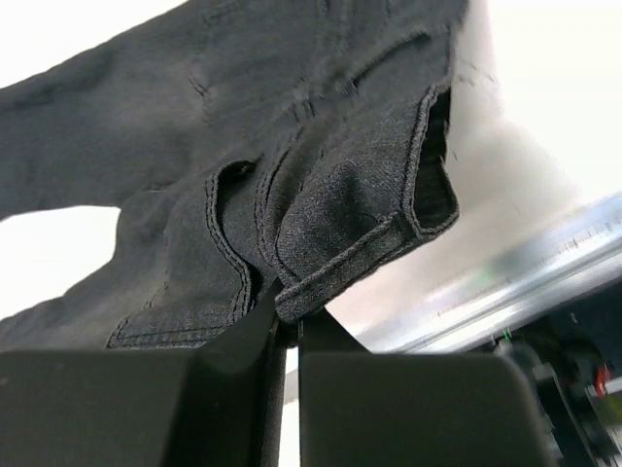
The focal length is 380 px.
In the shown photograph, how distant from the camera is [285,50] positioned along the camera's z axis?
12.78 inches

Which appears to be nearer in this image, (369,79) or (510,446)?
(510,446)

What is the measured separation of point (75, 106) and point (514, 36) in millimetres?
424

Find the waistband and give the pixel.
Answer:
(352, 265)

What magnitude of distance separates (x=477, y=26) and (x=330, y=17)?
112mm

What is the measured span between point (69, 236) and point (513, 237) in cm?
49.0

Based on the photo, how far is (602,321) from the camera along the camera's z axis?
27.8 cm

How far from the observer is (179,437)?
3.1 cm

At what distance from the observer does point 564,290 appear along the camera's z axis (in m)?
0.286

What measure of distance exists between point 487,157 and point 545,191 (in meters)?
0.048

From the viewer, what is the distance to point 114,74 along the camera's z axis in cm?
38.9

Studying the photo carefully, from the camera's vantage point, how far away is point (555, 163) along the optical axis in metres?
0.267

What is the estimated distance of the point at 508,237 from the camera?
0.958 feet

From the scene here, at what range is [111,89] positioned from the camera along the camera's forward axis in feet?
1.284

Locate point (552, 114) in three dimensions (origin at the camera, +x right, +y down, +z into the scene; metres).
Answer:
(0.166, -0.086, 0.260)

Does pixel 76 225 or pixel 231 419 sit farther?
pixel 76 225

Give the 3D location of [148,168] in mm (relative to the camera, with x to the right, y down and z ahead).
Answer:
(-168, -73, 390)

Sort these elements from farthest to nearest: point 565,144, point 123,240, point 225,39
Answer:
point 123,240, point 225,39, point 565,144
